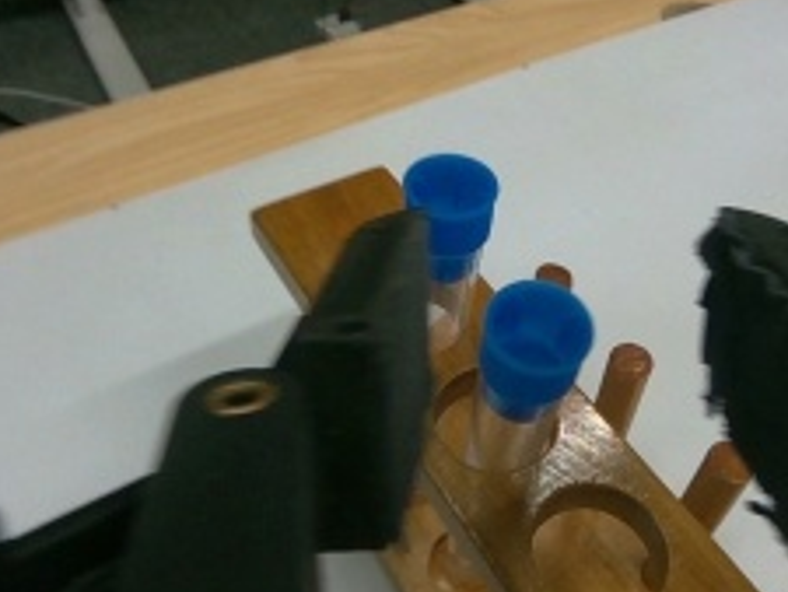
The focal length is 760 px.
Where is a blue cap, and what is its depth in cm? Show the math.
Pixel: (541, 324)
Edge pixels: (535, 281), (535, 415)
Size in pixels = 415 - 281 = 134 px
Physical size ~ 2.0 cm
Distance = focal length * physical size / size in pixels = 760 * 2.0 / 134 = 11.3 cm
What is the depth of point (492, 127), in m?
0.34
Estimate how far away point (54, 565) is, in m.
0.06
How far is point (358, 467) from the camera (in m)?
0.08
